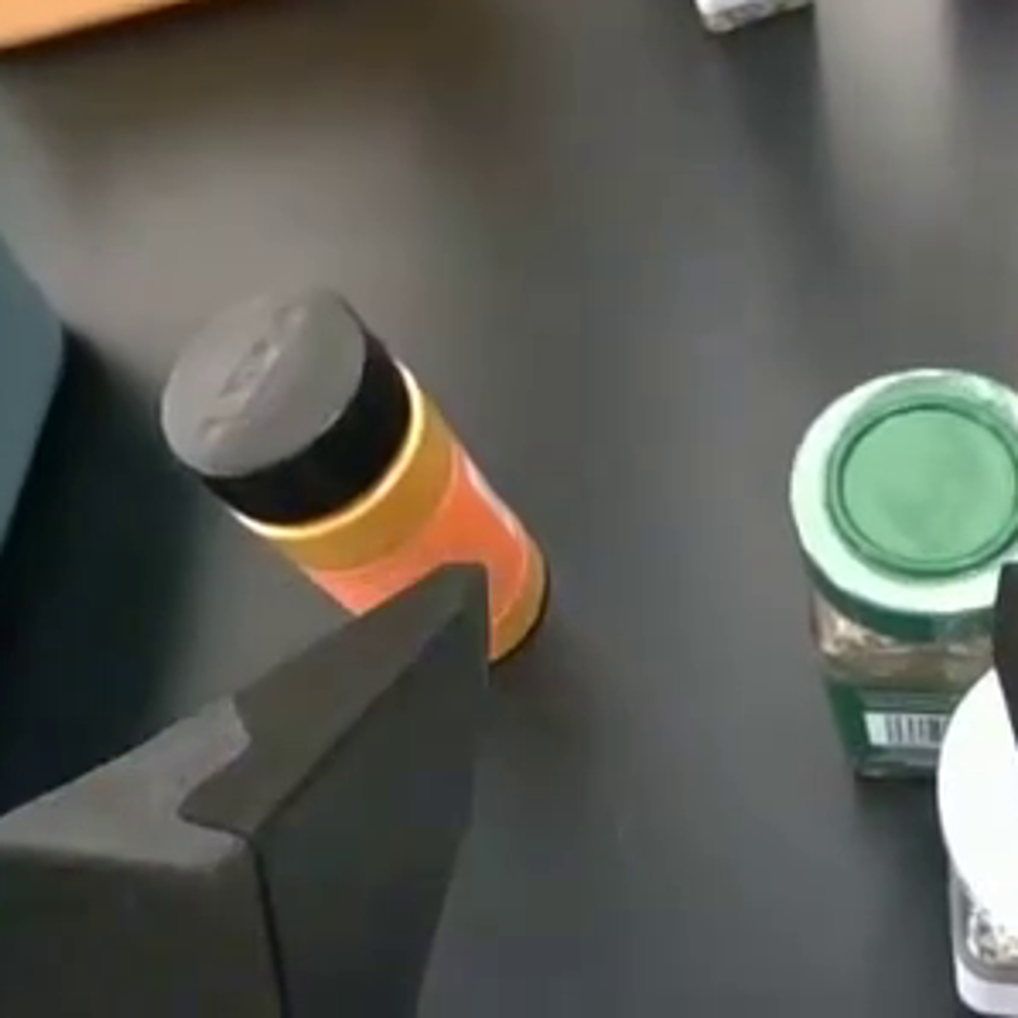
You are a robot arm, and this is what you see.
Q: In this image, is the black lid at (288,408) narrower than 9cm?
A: yes
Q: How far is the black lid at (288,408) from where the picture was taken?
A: The distance from the camera to the black lid at (288,408) is 21.1cm.
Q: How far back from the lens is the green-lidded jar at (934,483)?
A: Seen from the camera, the green-lidded jar at (934,483) lies at a depth of 17.4cm.
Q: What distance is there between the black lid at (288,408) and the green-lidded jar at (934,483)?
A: The straight-line distance between the black lid at (288,408) and the green-lidded jar at (934,483) is 12.0cm.
